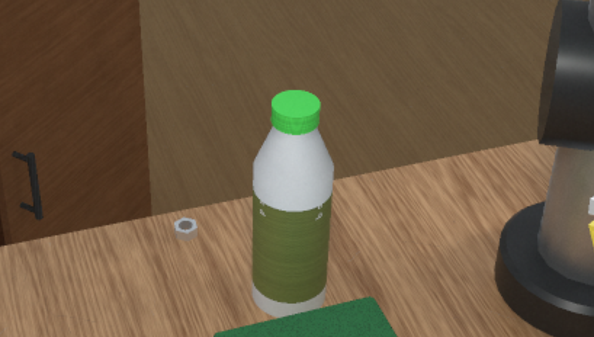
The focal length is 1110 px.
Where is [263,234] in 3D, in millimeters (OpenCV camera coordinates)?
(-22, 43, 729)

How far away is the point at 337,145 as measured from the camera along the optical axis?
2.35m

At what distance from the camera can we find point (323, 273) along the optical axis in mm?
757

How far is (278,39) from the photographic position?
267.3 cm

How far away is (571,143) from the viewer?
687 millimetres

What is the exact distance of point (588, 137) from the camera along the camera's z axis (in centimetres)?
67.5

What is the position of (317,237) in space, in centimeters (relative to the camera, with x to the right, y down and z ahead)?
(1.3, 4.5, 72.8)

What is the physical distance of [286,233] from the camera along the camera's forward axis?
2.356ft

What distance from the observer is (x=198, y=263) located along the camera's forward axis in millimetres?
806

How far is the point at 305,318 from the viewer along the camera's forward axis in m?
0.72

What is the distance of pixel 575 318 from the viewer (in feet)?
2.43

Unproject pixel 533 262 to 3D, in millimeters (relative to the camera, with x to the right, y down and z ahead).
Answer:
(160, 63, 769)
